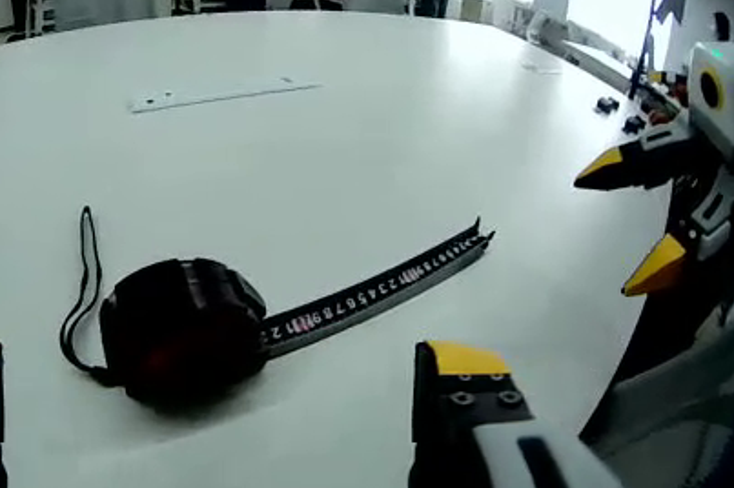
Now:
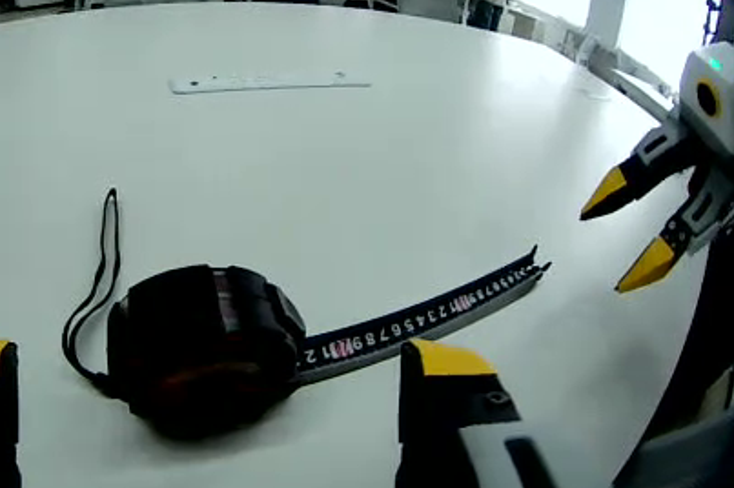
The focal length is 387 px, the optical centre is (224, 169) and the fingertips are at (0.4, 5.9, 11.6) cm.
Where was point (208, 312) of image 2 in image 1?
[181, 295]
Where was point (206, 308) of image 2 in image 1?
[180, 293]
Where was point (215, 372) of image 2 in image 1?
[192, 347]
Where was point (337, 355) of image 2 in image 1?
[300, 330]
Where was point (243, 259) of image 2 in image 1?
[208, 252]
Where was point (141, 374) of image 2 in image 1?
[131, 356]
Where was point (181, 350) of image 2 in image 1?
[164, 328]
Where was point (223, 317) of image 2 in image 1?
[194, 298]
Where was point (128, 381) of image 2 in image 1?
[122, 364]
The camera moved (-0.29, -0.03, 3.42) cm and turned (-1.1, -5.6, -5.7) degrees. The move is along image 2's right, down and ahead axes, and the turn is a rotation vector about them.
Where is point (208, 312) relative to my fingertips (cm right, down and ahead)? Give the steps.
Same point in image 1: (181, 295)
Lens distortion: small
Corrected for the turn = (181, 295) rotated by (1.1, 5.6, 5.7) degrees = (207, 283)
Shift in y = 283 - 312 = -29 px
Pixels from centre = 283 - 169 = 114 px
Depth = (focal length * move down - pixels from centre * move ahead) / shift = (387 * (-0.03) - 114 * 3.42) / (-29) = (-11.61 - 389.88) / (-29) = -401.49 / (-29) = 13.8 cm
Right of the camera: about -0.6 cm
Down from the camera: about 5.4 cm
From the fingertips = (right, down, depth) - fingertips = (-0.6, 5.4, 13.8) - (0.4, 5.9, 11.6) = (-1.0, -0.5, 2.2) cm
Would the fingertips close on that exact spot? no
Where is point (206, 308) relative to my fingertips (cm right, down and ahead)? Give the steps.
Same point in image 1: (180, 293)
Lens distortion: small
Corrected for the turn = (180, 293) rotated by (1.1, 5.6, 5.7) degrees = (207, 281)
Shift in y = 281 - 308 = -27 px
Pixels from centre = 281 - 169 = 112 px
Depth = (focal length * move down - pixels from centre * move ahead) / shift = (387 * (-0.03) - 112 * 3.42) / (-27) = (-11.61 - 383.04) / (-27) = -394.65 / (-27) = 14.6 cm
Right of the camera: about -0.7 cm
Down from the camera: about 5.5 cm
From the fingertips = (right, down, depth) - fingertips = (-0.7, 5.5, 14.6) - (0.4, 5.9, 11.6) = (-1.1, -0.4, 3.0) cm
Would the fingertips close on that exact spot? no
